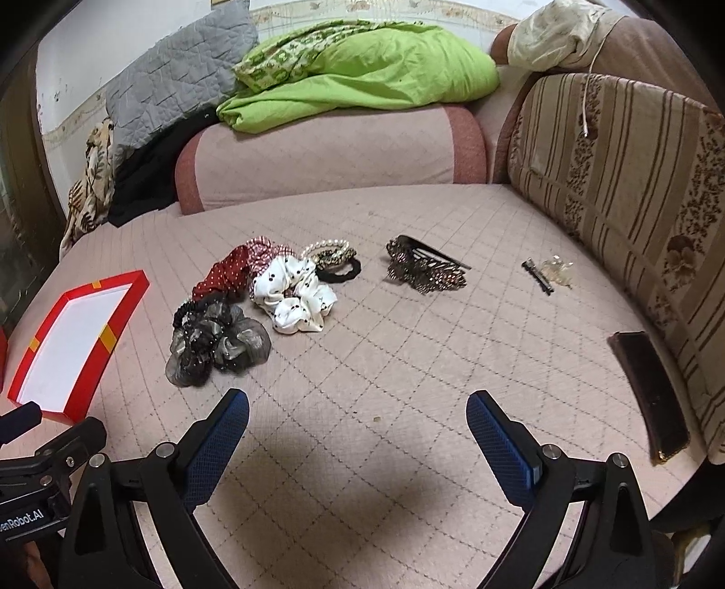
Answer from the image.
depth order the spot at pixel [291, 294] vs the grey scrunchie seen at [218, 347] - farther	spot at pixel [291, 294]
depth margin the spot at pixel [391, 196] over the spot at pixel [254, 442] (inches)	13
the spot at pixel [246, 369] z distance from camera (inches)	9
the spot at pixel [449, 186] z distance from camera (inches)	22
